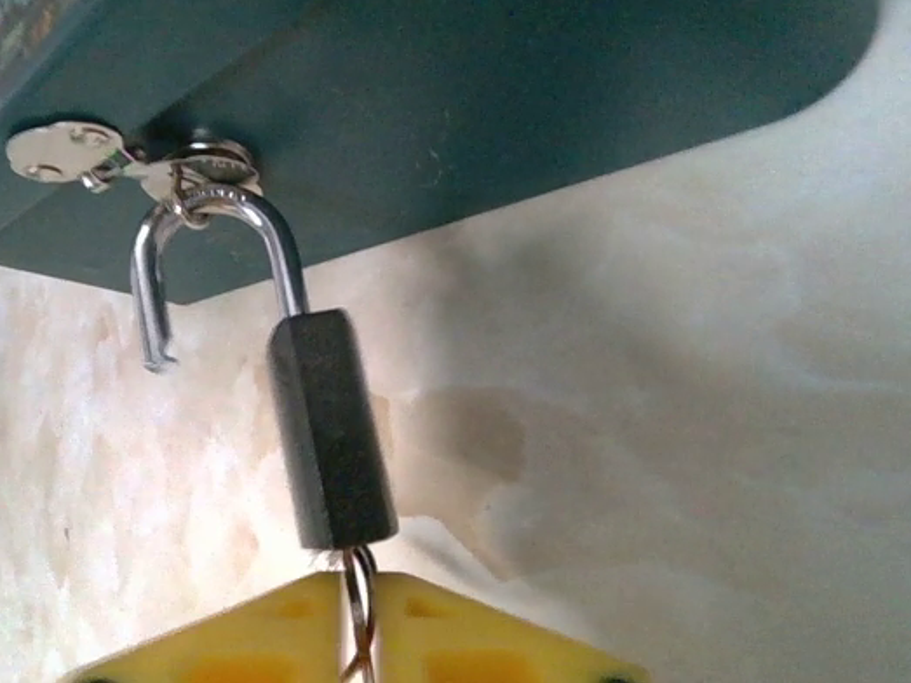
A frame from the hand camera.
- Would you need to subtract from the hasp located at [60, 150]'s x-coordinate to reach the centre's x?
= no
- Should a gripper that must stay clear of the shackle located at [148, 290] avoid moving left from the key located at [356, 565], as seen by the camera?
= yes
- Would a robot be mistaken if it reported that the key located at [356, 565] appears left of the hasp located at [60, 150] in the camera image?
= yes
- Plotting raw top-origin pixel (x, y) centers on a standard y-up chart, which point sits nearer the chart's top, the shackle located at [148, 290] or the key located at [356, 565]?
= the key
